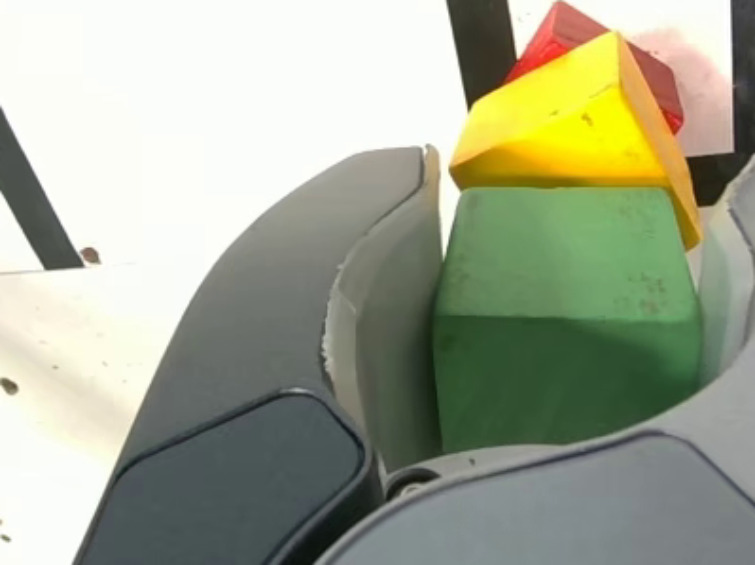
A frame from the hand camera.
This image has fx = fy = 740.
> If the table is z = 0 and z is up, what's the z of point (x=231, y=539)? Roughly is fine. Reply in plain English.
It's 18 cm up.
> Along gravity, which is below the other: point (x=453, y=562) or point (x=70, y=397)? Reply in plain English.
It's point (x=70, y=397).
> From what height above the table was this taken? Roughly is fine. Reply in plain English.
It's 22 cm up.
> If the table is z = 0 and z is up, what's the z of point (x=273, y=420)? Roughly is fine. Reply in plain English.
Its height is 17 cm.
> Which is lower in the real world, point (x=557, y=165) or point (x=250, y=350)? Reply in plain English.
Point (x=557, y=165) is lower.
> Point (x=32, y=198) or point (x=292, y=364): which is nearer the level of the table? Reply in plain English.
It's point (x=32, y=198).
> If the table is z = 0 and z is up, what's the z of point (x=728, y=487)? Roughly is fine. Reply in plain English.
It's 18 cm up.
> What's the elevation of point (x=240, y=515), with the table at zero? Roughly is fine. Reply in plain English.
Its height is 18 cm.
